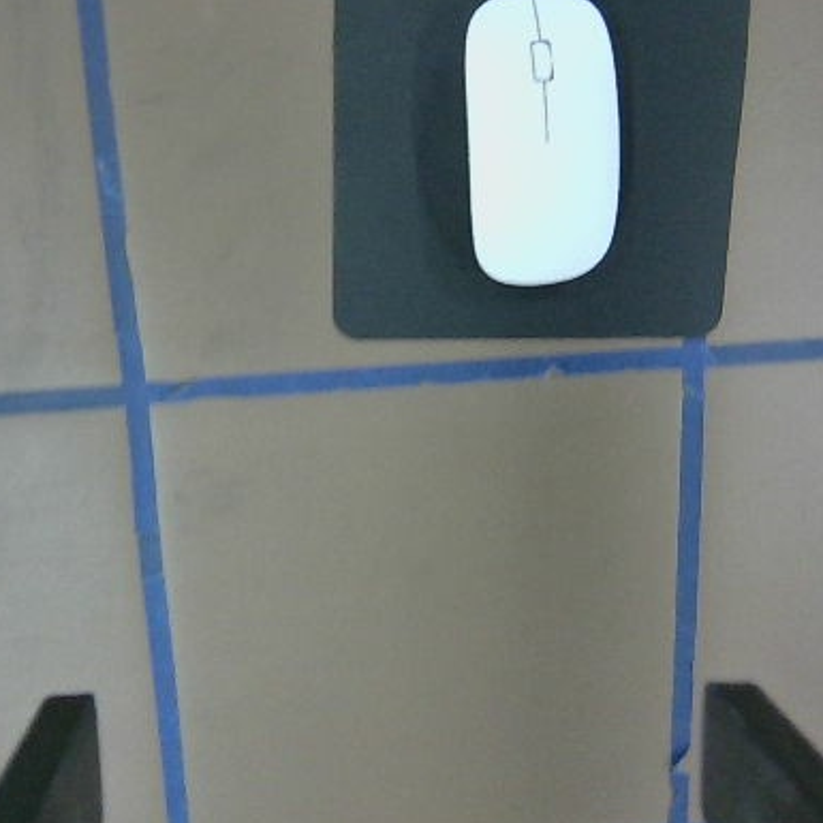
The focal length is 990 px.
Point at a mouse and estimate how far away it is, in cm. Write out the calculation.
Pixel: (541, 101)
Opposite edges: (469, 140), (619, 134)
Size in the image = √((619 − 469)² + (140 − 134)²) = 150 px
Actual size ≈ 5.7 cm
Distance from the camera = focal length × actual size / size in the image = 990 × 5.7 / 150 = 37.6 cm
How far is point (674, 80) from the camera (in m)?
0.397
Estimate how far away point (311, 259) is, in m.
0.407
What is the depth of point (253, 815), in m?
0.466
